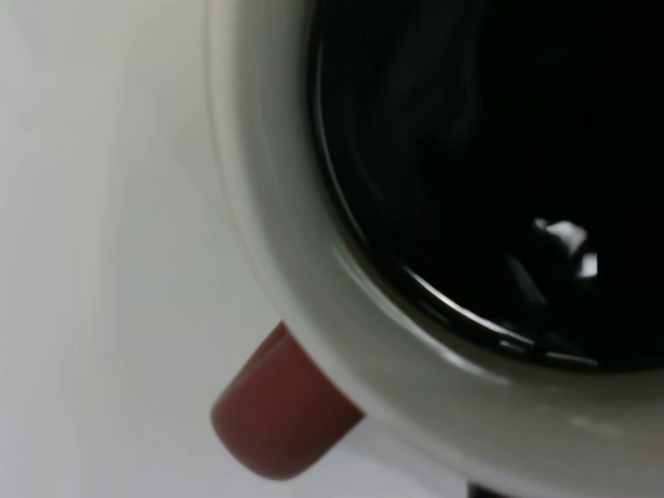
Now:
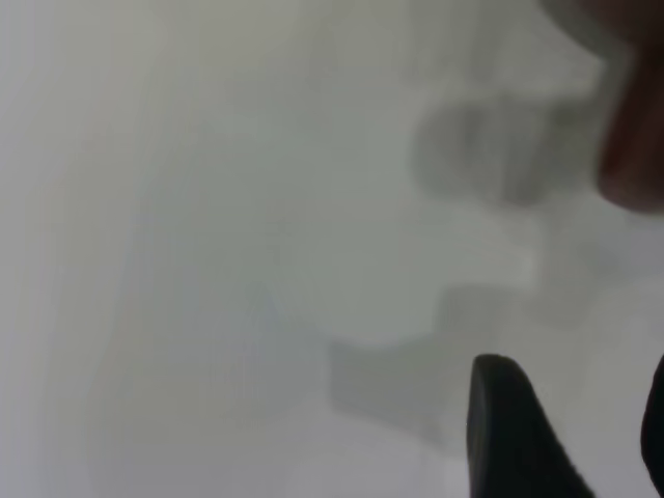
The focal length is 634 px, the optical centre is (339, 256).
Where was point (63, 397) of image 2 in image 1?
out of view
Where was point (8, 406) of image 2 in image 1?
out of view
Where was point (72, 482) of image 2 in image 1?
out of view
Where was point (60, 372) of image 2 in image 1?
out of view
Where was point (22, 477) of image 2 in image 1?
out of view
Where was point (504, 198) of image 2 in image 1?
out of view
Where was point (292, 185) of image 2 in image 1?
out of view
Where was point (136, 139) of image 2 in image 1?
out of view
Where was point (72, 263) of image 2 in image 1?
out of view
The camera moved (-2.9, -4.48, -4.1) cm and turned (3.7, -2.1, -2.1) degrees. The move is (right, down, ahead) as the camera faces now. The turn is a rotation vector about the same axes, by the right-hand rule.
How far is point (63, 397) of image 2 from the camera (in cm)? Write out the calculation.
Match in image 1: out of view, so can't triangulate
Depth by eye: about 26.5 cm
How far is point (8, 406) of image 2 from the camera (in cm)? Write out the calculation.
Match in image 1: out of view, so can't triangulate
Depth by eye: about 27.5 cm
